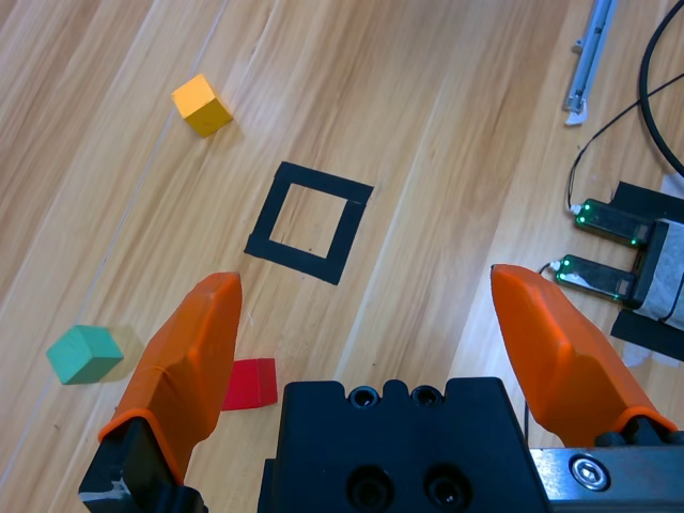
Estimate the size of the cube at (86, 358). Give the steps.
True span ≈ 5.8 cm
Opposite edges: (67, 330), (99, 378)
Span in pixels = √((99 − 67)² + (378 − 330)²) = 58 px
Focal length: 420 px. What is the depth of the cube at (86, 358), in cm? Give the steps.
Depth = focal length × true span ÷ span in pixels = 420 × 5.8 ÷ 58 = 42.0 cm
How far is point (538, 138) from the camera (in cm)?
38.2
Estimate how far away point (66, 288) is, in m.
0.46
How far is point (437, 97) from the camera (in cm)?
41.3
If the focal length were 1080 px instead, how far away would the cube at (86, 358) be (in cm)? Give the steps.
Depth = focal length × true span ÷ span in pixels = 1080 × 5.8 ÷ 58 = 108.0 cm
